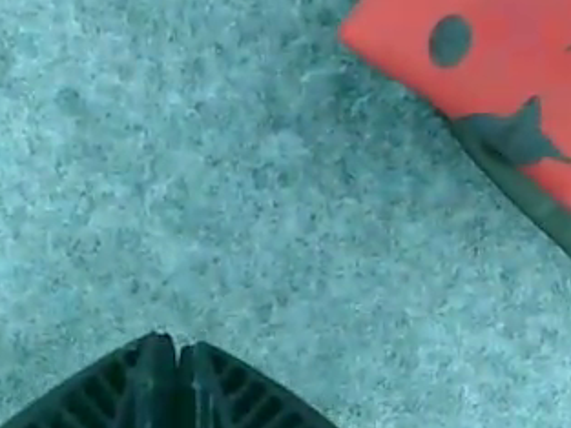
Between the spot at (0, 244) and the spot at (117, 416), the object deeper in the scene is the spot at (0, 244).
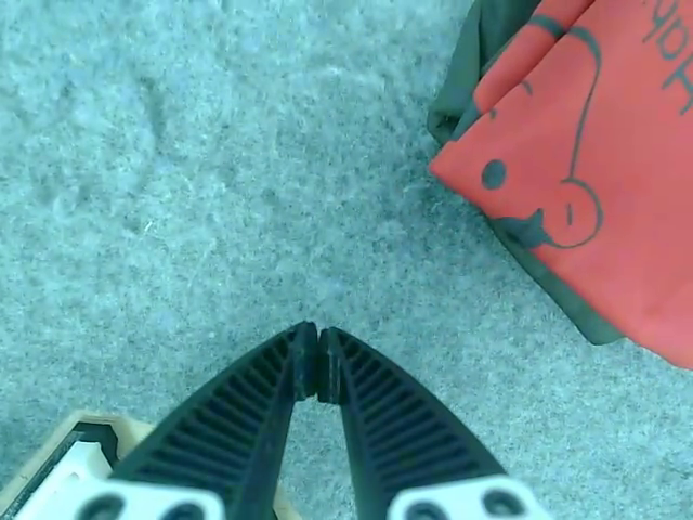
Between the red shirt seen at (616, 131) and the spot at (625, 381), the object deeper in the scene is the spot at (625, 381).
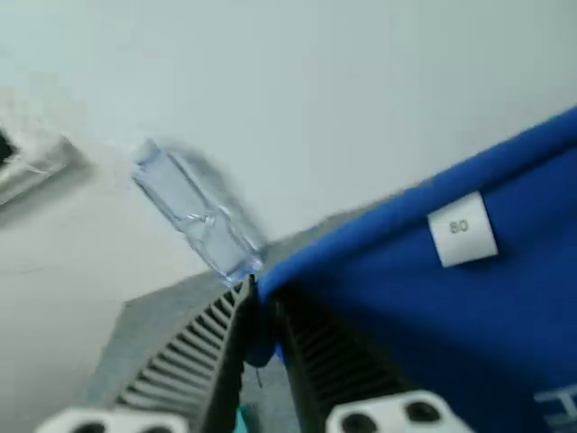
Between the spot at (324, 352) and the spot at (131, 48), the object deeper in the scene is the spot at (131, 48).
